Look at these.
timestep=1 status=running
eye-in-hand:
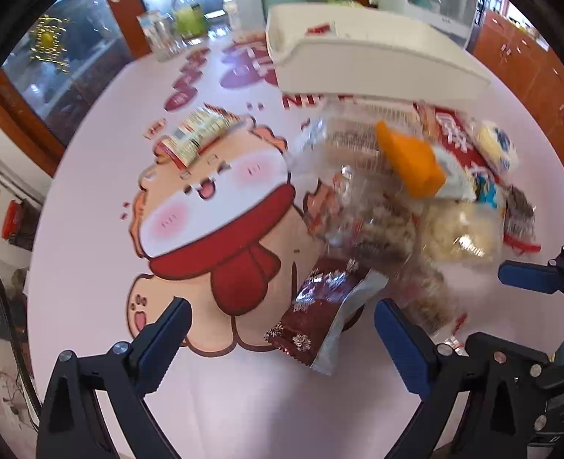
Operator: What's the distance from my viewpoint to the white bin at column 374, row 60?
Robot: 7.4 in
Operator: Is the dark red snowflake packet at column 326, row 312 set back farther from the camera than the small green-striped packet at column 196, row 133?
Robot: Nope
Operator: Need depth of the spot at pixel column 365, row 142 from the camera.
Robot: 6.2 in
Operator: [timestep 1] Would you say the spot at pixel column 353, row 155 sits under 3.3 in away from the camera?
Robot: Nope
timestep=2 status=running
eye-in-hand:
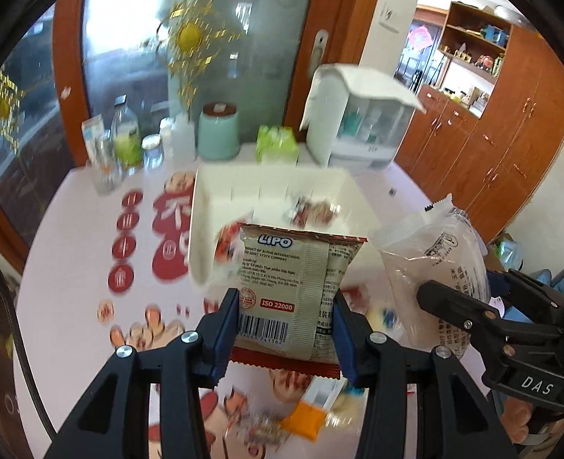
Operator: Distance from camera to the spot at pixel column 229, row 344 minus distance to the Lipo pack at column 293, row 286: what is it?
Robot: -0.8 in
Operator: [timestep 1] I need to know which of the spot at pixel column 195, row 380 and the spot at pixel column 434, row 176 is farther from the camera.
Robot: The spot at pixel column 195, row 380
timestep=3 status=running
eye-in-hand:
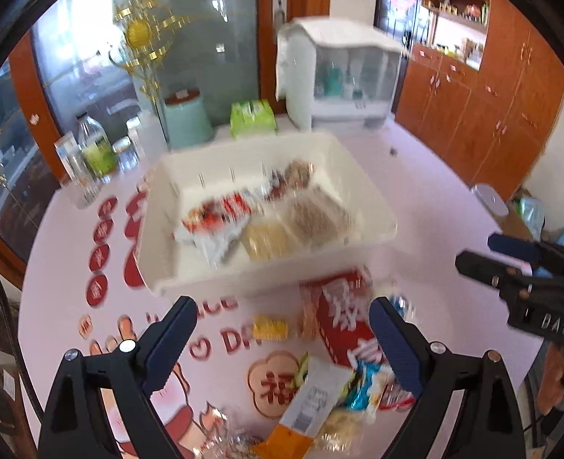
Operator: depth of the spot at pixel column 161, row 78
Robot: 16.7 in
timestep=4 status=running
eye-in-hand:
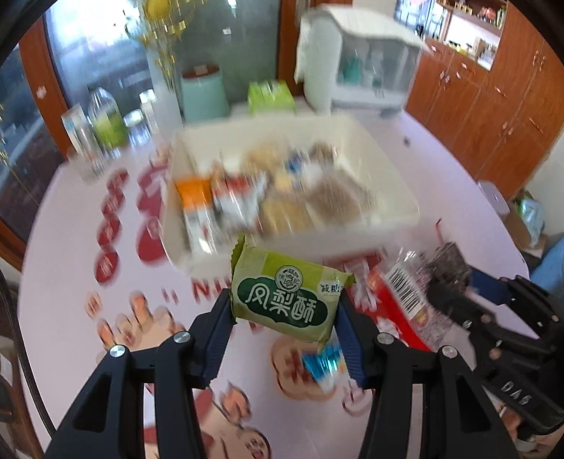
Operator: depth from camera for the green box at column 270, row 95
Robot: 17.4 in
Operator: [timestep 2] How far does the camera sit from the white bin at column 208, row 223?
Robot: 16.6 in
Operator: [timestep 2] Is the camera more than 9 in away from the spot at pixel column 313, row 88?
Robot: Yep
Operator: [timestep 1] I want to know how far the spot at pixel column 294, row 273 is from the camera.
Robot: 6.6 in
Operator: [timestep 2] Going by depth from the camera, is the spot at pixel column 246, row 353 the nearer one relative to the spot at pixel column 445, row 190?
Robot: Yep
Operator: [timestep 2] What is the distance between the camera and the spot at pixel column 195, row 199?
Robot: 14.0 in
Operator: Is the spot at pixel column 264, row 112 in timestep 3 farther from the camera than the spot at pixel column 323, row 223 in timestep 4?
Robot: Yep
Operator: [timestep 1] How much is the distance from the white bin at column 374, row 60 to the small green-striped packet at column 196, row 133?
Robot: 8.4 in
